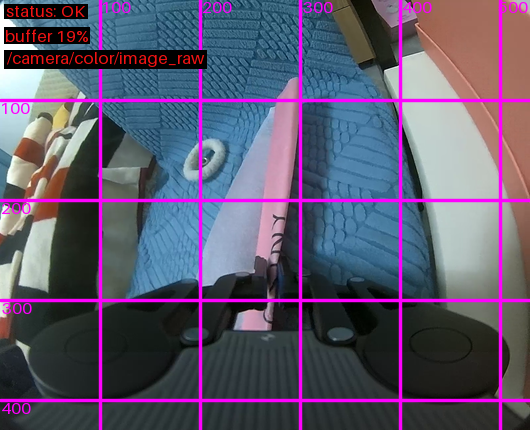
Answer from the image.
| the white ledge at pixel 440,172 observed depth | 151 millimetres |
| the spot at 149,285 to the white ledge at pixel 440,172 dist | 345 millimetres |
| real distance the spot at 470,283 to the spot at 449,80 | 184 millimetres |
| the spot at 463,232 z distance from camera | 125 millimetres |
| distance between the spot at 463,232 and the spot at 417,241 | 36 millimetres |
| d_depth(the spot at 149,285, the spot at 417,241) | 147 millimetres |
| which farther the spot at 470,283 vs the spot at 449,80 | the spot at 449,80 |
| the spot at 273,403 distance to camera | 36 millimetres |
